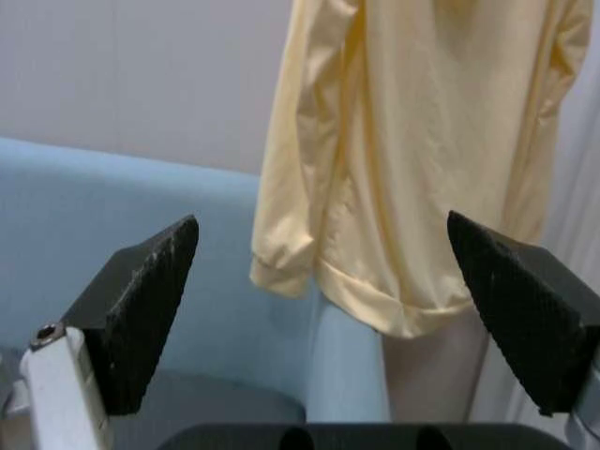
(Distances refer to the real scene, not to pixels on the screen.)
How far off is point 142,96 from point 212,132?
198mm

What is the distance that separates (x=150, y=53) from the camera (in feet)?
2.43

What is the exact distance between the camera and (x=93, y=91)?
0.76 meters

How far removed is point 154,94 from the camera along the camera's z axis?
762 millimetres

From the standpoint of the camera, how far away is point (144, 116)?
775mm

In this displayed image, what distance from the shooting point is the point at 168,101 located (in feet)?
2.50

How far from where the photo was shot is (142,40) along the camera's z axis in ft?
2.40

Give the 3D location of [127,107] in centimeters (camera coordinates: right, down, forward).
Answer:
(-43.6, -22.7, 77.1)

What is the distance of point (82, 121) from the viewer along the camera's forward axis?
0.77m

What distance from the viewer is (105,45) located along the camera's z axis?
0.74 metres

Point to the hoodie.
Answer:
(412, 159)

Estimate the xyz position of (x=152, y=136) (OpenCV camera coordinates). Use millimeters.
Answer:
(-374, -173, 780)
